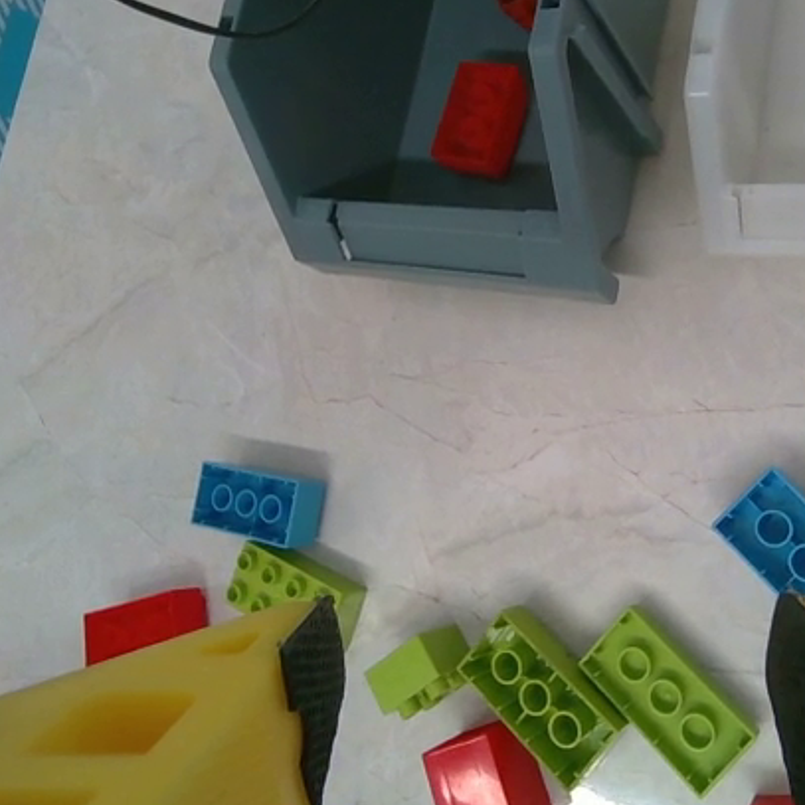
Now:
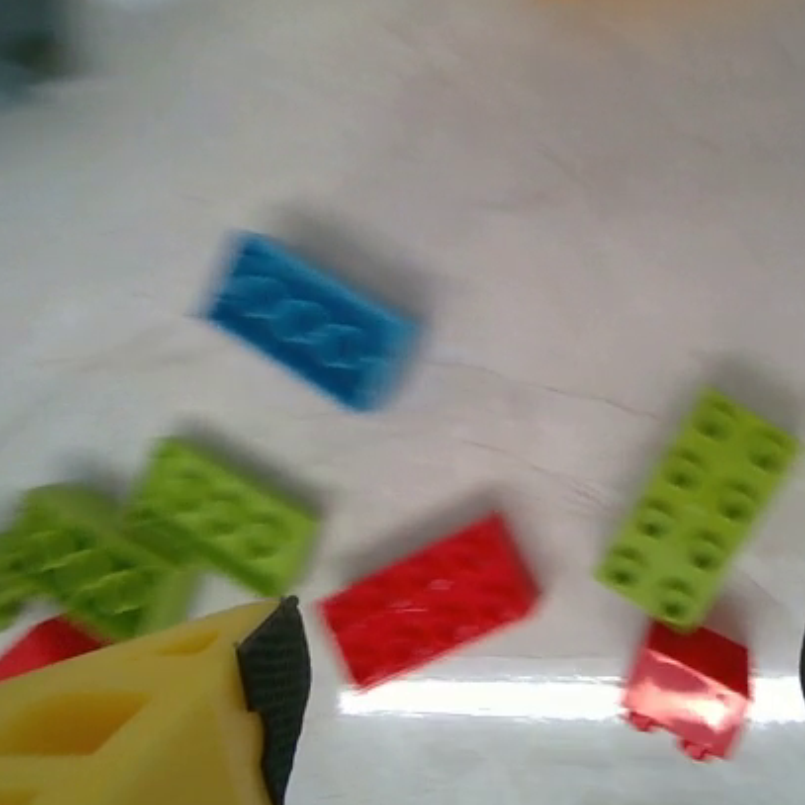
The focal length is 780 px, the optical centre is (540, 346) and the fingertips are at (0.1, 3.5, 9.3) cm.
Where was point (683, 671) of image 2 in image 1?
out of view
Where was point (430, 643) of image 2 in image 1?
out of view
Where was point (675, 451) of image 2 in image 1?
out of view
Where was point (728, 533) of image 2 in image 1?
out of view
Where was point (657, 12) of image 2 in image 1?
out of view
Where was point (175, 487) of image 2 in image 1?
[624, 650]
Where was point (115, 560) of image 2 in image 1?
[561, 698]
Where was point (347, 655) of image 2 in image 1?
out of view
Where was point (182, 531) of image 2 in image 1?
[624, 693]
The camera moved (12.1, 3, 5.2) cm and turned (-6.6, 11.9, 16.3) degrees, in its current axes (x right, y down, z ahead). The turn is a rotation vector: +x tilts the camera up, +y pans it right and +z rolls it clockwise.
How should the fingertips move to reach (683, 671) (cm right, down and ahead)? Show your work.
Same point in image 1: out of view, so can't triangulate
Estimated depth ≈ 20.2 cm
Right of the camera = (x - centre x) * depth / focal length = (683 - 540) * 20.2 / 780 = 3.7 cm
Down from the camera = (y - centre y) * depth / focal length = (671 - 346) * 20.2 / 780 = 8.4 cm
From the fingertips = (right, down, depth) - fingertips = (3.7, 8.4, 20.2) - (0.1, 3.5, 9.3) = (3.6, 4.9, 10.9) cm
Would closing now pinch that exact spot? no
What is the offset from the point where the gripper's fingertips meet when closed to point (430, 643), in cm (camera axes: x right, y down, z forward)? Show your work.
Same point in image 1: out of view, so can't triangulate
Estimated depth ≈ 23.3 cm
Right of the camera = (x - centre x) * depth / focal length = (430 - 540) * 23.3 / 780 = -3.3 cm
Down from the camera = (y - centre y) * depth / focal length = (643 - 346) * 23.3 / 780 = 8.9 cm
From the fingertips = (right, down, depth) - fingertips = (-3.3, 8.9, 23.3) - (0.1, 3.5, 9.3) = (-3.4, 5.4, 14.0) cm
Would closing now pinch that exact spot? no
